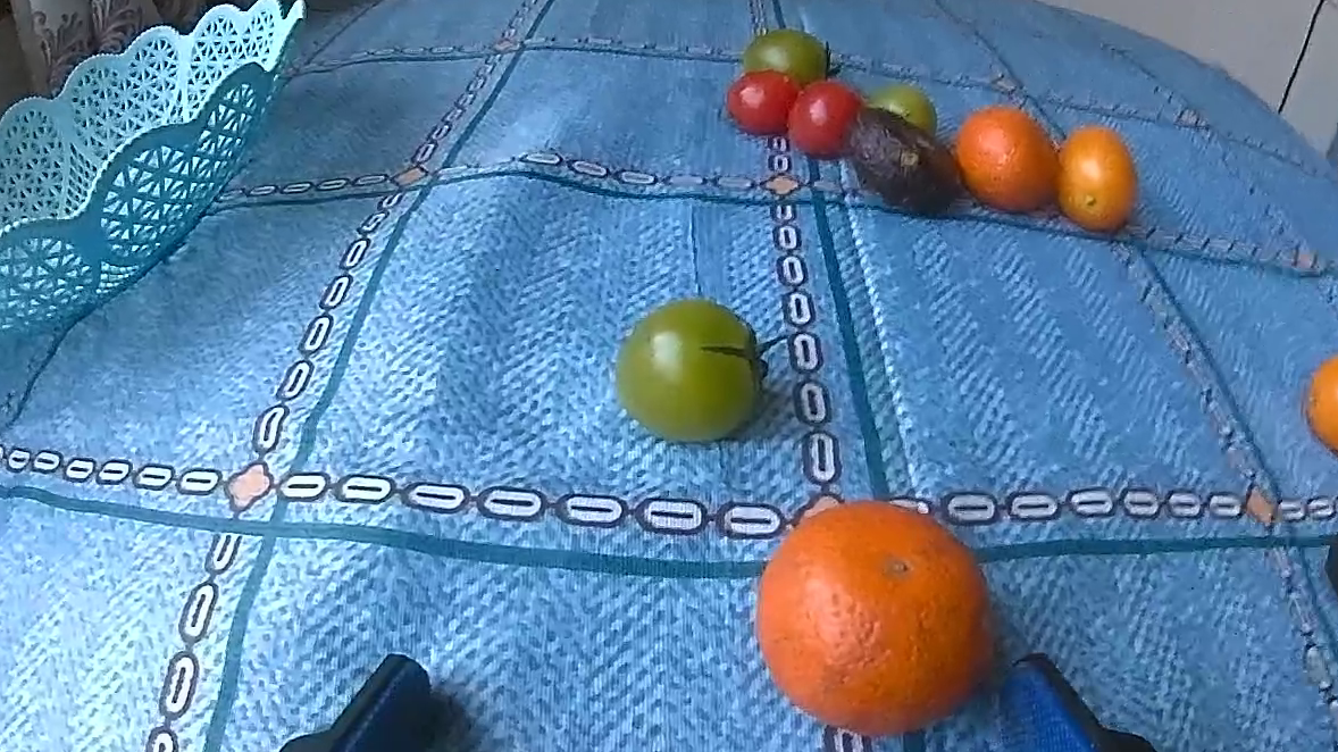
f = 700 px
Someone faces the lens and wants the dark avocado. Starting from the green tomato located at (x=691, y=372), which way should they reach, their left or right?
Left
If we want the green tomato located at (x=691, y=372) and the dark avocado less likely to touch, which way should the dark avocado be nudged sideways in the picture, right or left?
Right
Suppose the green tomato located at (x=691, y=372) and the dark avocado were shifted, keeping their distances from the camera, so it looked straight through both. Which would be at the back, the green tomato located at (x=691, y=372) or the dark avocado?
The dark avocado
